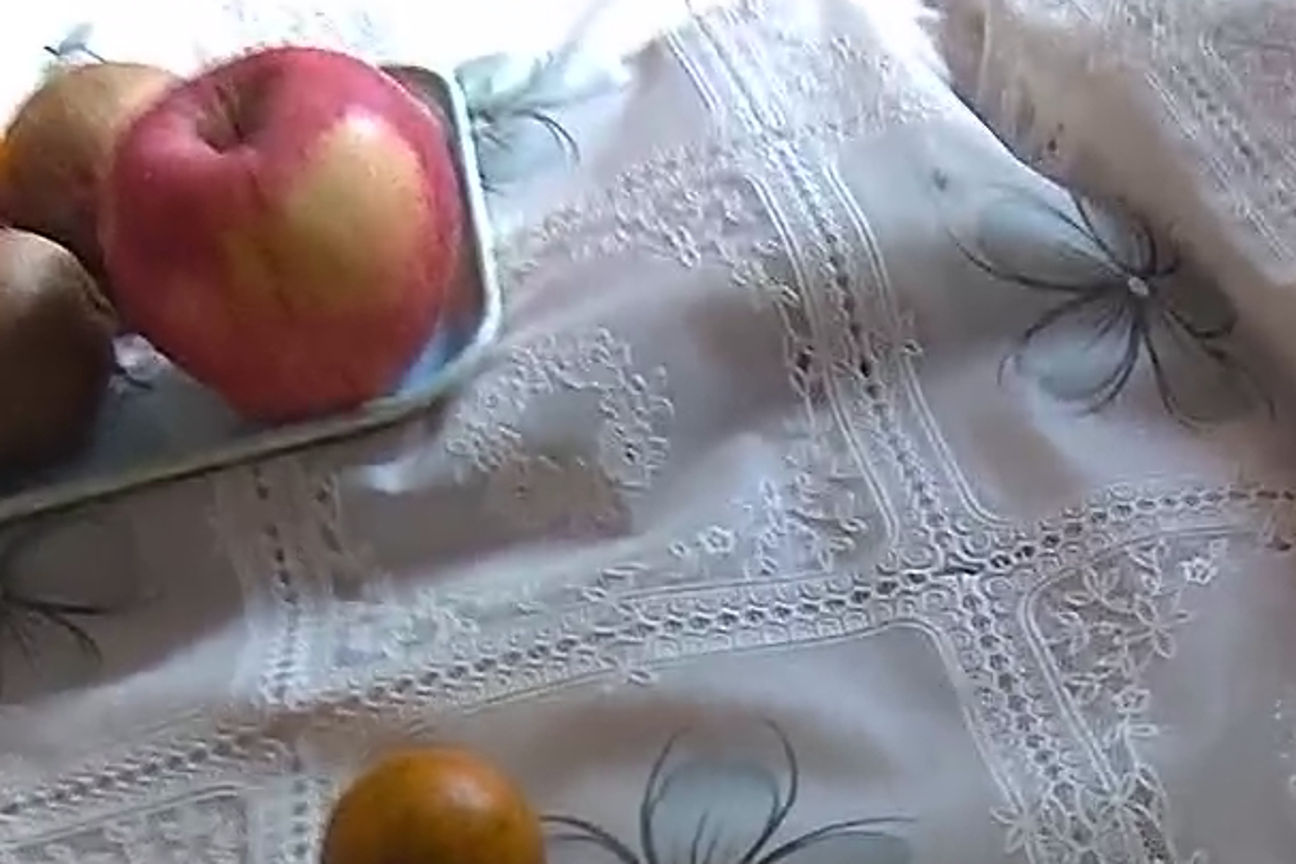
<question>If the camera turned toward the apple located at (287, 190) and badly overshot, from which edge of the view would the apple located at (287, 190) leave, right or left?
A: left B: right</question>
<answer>B</answer>
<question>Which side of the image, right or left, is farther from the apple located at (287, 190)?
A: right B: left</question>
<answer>A</answer>
